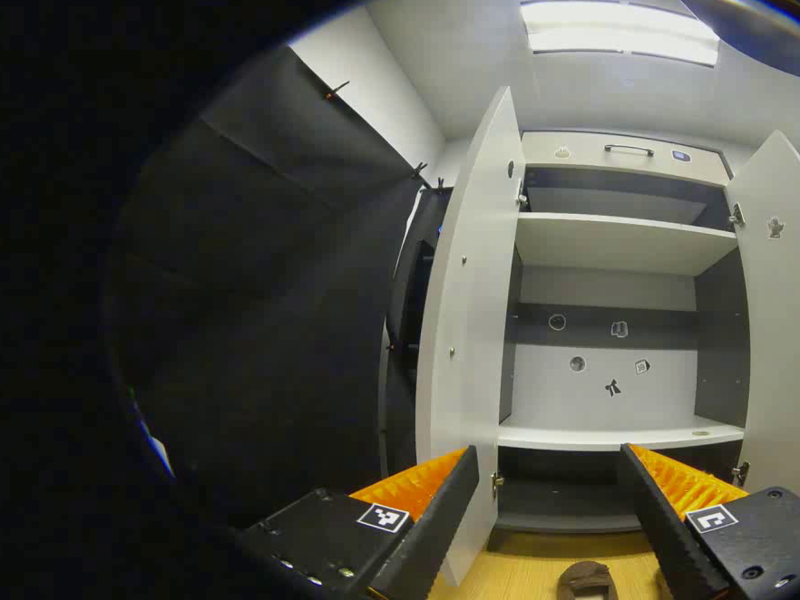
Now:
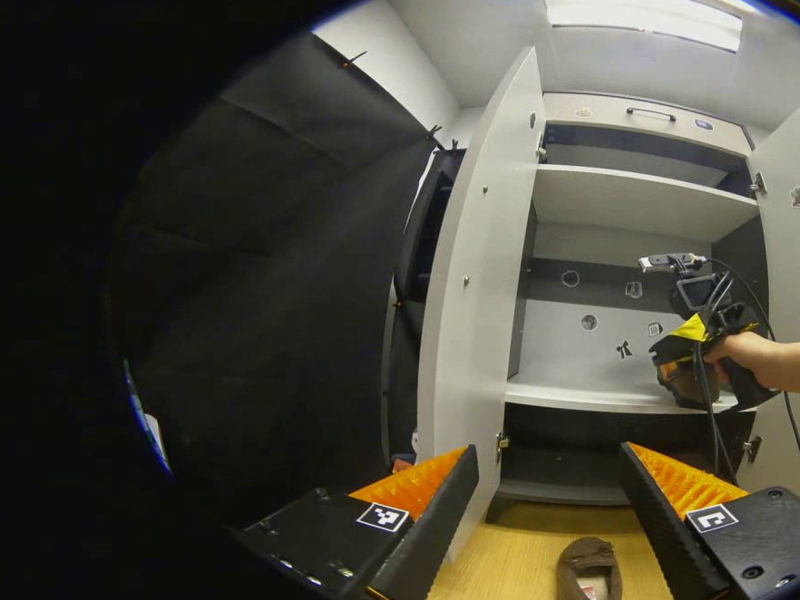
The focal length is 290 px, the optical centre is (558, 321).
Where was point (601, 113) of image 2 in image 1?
[580, 153]
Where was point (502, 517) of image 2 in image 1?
[502, 546]
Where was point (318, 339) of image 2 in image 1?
[315, 380]
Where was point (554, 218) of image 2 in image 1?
[538, 263]
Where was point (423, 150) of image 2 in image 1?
[409, 190]
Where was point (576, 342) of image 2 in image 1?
[565, 384]
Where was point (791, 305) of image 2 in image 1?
[771, 337]
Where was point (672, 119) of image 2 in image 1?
[650, 153]
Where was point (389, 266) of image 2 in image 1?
[381, 308]
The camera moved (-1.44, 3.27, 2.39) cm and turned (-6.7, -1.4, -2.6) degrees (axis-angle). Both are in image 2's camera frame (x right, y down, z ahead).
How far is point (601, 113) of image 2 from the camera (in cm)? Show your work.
Same point in image 1: (580, 153)
Lens distortion: too large to triangulate
Estimated depth ≈ 51.4 cm
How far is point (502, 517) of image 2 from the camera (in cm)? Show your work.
Same point in image 1: (502, 546)
Lens distortion: too large to triangulate
Estimated depth ≈ 41.4 cm
